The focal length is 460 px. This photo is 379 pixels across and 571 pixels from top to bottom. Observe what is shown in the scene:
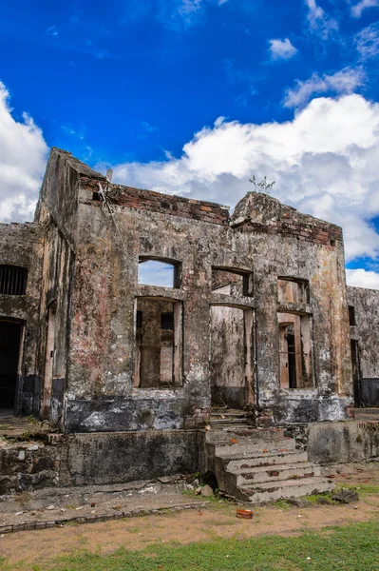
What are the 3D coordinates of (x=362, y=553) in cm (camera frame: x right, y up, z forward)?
(213, -329, 566)

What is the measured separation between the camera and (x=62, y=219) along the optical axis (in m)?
10.6

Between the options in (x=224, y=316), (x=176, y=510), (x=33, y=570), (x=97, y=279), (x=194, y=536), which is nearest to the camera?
(x=33, y=570)

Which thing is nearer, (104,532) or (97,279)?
(104,532)

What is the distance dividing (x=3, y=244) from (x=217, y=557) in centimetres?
1079

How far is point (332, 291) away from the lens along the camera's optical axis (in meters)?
12.0

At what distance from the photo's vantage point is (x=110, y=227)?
375 inches

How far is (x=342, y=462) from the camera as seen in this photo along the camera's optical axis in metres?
10.9

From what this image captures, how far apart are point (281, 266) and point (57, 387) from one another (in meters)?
5.94

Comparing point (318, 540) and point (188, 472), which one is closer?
point (318, 540)

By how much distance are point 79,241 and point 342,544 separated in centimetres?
675

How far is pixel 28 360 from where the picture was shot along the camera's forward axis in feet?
42.8

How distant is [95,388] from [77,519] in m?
2.38

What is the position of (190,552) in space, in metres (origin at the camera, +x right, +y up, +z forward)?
(0.01, -3.32, 5.73)

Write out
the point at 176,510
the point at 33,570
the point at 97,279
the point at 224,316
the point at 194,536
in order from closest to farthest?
1. the point at 33,570
2. the point at 194,536
3. the point at 176,510
4. the point at 97,279
5. the point at 224,316

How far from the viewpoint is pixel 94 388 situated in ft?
28.8

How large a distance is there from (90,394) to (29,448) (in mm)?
1386

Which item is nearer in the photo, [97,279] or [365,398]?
[97,279]

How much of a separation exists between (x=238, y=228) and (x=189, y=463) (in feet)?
17.6

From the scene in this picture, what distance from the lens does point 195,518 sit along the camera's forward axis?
718 cm

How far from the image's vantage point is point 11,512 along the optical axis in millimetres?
7363

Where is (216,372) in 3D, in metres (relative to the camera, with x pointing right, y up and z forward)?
(0.95, -3.11, 16.48)

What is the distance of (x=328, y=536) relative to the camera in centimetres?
631
